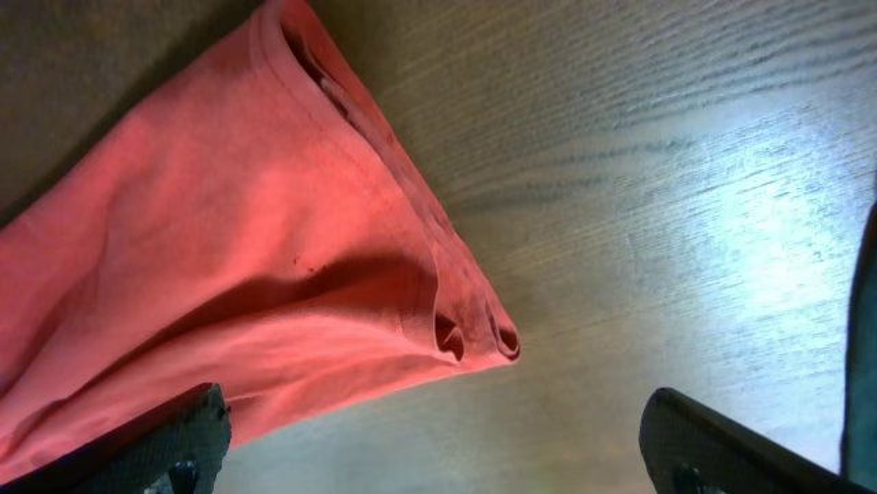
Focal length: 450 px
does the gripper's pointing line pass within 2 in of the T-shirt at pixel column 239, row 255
no

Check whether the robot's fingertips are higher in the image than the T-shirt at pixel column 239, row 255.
no

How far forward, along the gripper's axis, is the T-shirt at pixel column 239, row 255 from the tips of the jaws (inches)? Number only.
3.8

